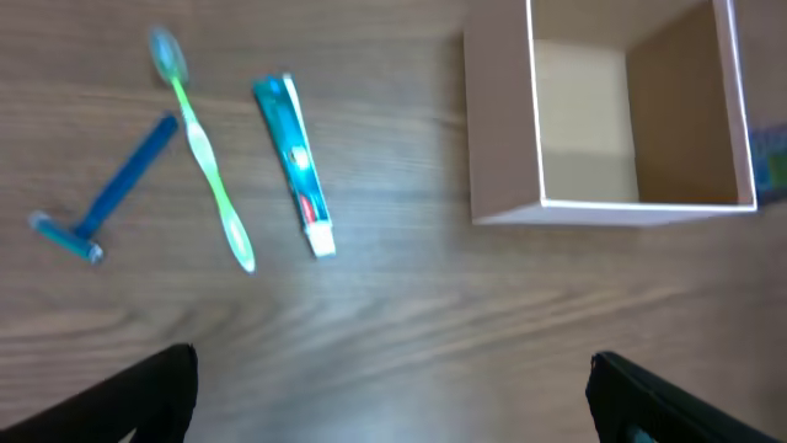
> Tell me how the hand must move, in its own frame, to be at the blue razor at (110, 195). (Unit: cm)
You'd move 19.8 cm left, 3.2 cm down and 18.5 cm forward.
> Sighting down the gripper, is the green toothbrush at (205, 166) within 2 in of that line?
No.
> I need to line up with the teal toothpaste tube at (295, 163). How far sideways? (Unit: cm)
Something like 7.4 cm left.
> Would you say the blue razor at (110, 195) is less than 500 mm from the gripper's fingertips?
Yes.
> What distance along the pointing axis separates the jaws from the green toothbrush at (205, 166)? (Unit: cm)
Estimated 20.7 cm.
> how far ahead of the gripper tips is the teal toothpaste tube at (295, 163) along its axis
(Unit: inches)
Roughly 8.6 in ahead of the tips.
